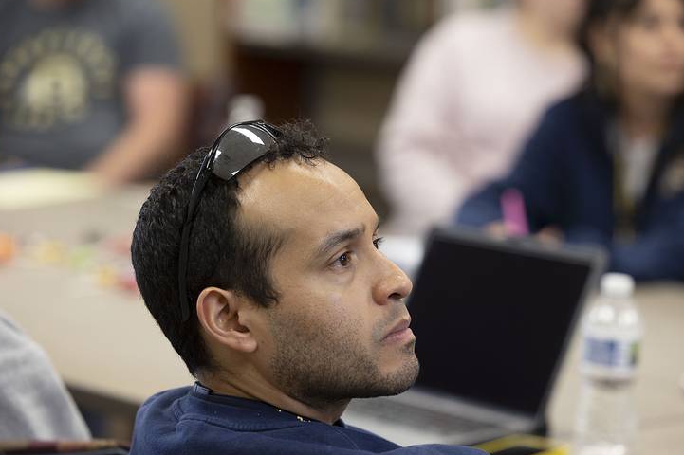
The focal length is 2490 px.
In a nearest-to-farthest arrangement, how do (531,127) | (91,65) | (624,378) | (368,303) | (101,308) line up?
(368,303) < (624,378) < (101,308) < (531,127) < (91,65)

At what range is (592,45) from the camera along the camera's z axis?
5.33 metres

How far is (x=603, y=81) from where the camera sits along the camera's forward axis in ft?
17.3

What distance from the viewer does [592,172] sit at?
5270 mm

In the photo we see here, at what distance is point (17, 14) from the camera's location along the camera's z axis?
7.52 m

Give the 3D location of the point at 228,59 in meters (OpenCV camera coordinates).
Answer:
(-0.48, -0.71, 10.46)

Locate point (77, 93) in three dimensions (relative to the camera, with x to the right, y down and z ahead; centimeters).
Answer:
(-77, -39, 726)

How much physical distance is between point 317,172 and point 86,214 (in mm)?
3664

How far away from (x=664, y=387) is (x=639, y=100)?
1.71m

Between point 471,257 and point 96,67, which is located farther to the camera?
point 96,67

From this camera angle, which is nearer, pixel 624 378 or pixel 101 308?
pixel 624 378

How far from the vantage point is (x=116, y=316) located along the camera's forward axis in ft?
13.6

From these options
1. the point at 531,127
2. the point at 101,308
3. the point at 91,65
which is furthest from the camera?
the point at 91,65

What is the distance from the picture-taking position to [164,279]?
1953 millimetres

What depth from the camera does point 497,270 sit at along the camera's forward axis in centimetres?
335

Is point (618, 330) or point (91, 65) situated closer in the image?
point (618, 330)

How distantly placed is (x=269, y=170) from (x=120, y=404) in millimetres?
1416

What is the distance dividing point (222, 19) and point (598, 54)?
16.8 feet

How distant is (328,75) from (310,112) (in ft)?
0.76

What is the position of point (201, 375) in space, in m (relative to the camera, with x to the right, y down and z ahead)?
(-0.11, 0.12, 2.00)

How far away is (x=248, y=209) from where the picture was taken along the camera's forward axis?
190 centimetres

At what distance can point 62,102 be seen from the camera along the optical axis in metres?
7.27

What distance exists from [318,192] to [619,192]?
3.35 m
